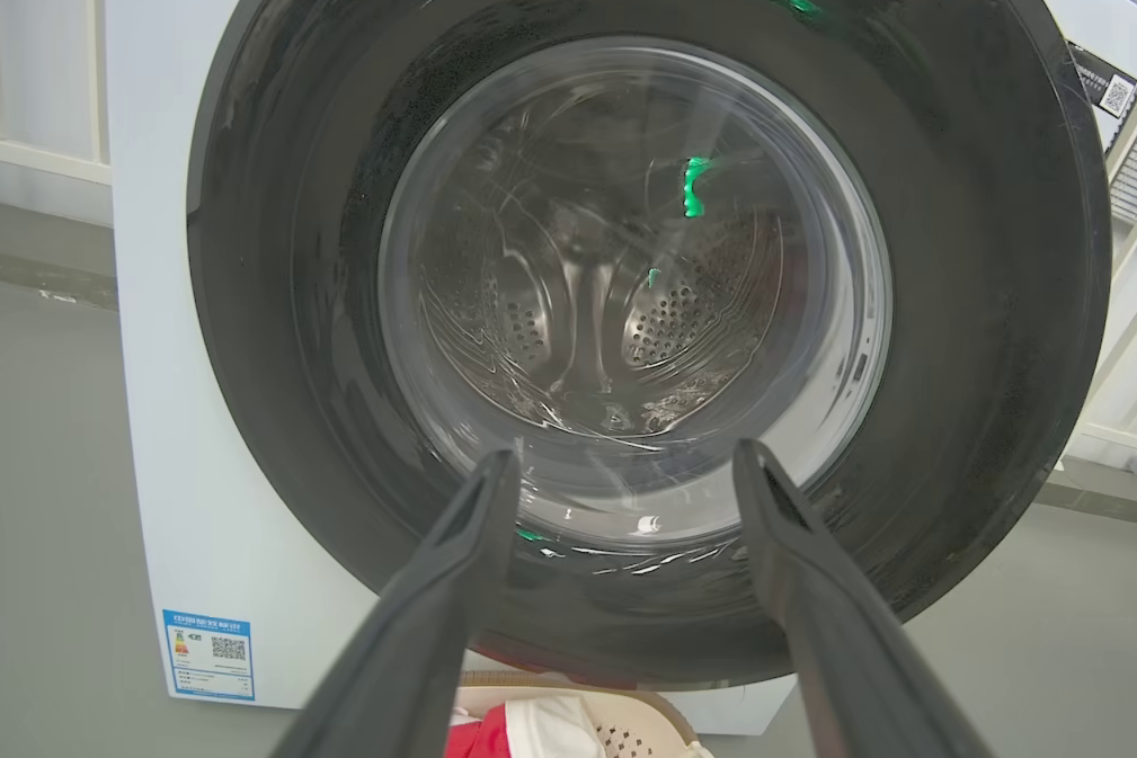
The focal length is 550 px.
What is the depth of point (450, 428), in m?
0.360
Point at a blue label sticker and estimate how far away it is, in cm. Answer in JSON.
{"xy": [209, 642], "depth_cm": 40.0}
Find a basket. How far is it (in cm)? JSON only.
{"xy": [655, 749], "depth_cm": 41.3}
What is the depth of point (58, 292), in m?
0.807
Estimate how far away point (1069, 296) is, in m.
0.240
